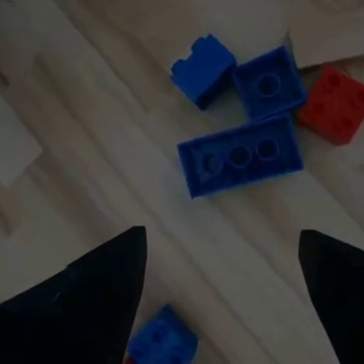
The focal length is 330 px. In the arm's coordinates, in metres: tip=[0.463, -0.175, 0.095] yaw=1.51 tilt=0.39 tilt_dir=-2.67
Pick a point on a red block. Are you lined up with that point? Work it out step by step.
Red block: at (337, 101)
Where the gripper would land: (244, 209)
Gap right in the picture ≈ 0.049 m
Gap up in the picture ≈ 0.060 m
Picture right, in the arm's axes = (cos(yaw), sin(yaw)) = (cos(1.51), sin(1.51)) = (0.061, 0.998)
Picture up, in the arm's axes = (-sin(yaw), cos(yaw)) = (-0.998, 0.061)
Move = gap right × picture right + gap up × picture up = 0.049 × (0.061, 0.998) + 0.060 × (-0.998, 0.061) = (-0.057, 0.053) m
Goal = tip + move = (0.463, -0.175) + (-0.057, 0.053) = (0.406, -0.122) m
Distance to move = √((-0.057)² + 0.053²) = 0.078 m
Lined up (within 0.02 m)? 0.078 ≥ 0.02, so no
